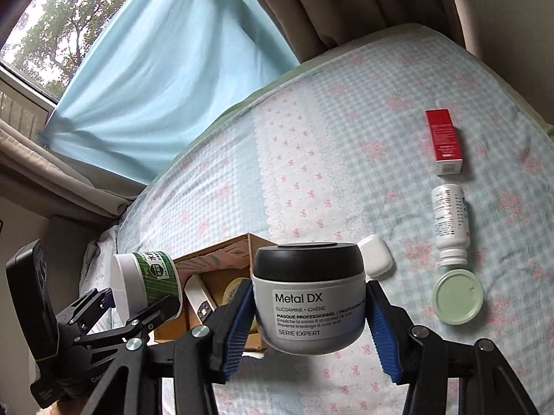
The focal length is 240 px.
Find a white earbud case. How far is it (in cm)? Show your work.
Location: (376, 257)
Edge pixels: (365, 237), (384, 274)
Span in pixels = sqrt((384 - 365)^2 + (274 - 237)^2) = 42 px
True span ≈ 6.2 cm
Distance = focal length * true span / span in pixels = 240 * 6.2 / 42 = 35.4 cm
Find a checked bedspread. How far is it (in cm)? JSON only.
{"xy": [347, 136], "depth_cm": 43.3}
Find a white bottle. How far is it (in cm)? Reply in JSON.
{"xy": [451, 220], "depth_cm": 26.2}
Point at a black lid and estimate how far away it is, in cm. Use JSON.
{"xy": [309, 264], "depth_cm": 9.0}
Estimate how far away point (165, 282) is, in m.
0.179
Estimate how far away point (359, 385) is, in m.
0.288
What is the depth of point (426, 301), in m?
0.288
